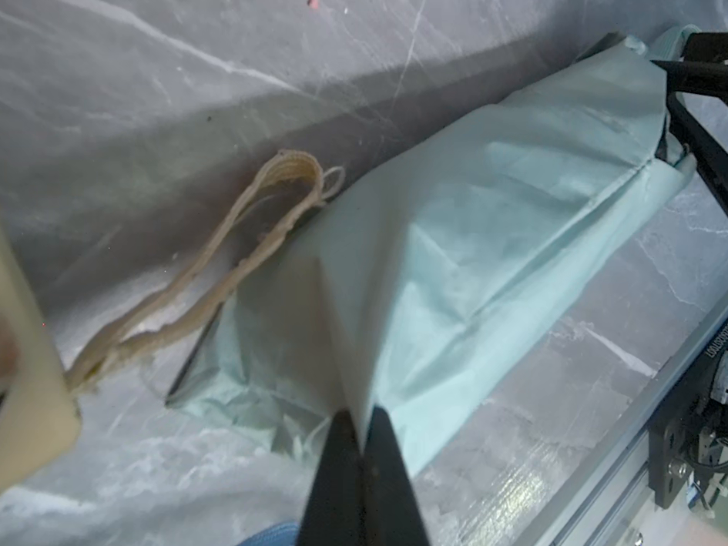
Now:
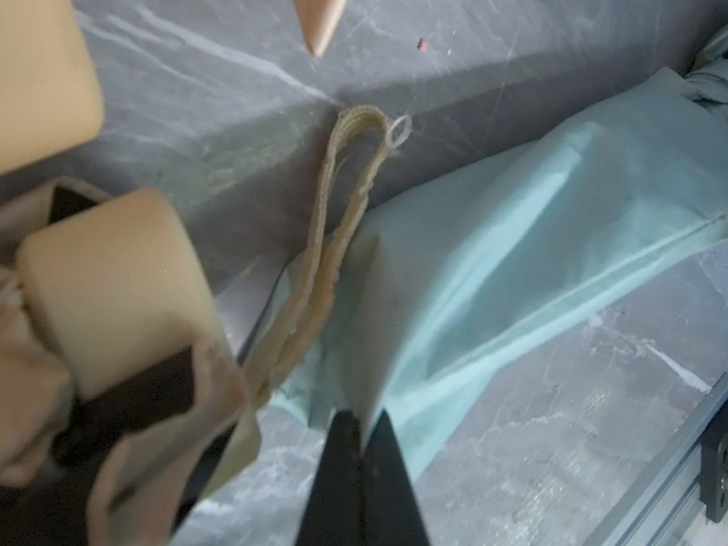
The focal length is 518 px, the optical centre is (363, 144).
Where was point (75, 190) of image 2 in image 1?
out of view
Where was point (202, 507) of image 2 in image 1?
[47, 503]
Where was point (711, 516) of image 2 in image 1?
[660, 502]
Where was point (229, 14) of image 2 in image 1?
out of view
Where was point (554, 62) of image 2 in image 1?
[470, 29]
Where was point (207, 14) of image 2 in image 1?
out of view
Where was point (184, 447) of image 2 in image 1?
out of view
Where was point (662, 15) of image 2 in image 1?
out of view
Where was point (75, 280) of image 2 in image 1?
out of view
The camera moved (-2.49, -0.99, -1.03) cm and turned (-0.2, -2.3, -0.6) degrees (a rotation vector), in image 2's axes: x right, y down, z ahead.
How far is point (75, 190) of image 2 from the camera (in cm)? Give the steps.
Match in image 1: out of view, so can't triangulate
Estimated depth ≈ 9.7 cm
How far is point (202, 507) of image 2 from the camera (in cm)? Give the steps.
Match in image 1: (47, 503)
Lens distortion: small, but non-square pixels can throw off triangulation
Estimated depth ≈ 13.1 cm
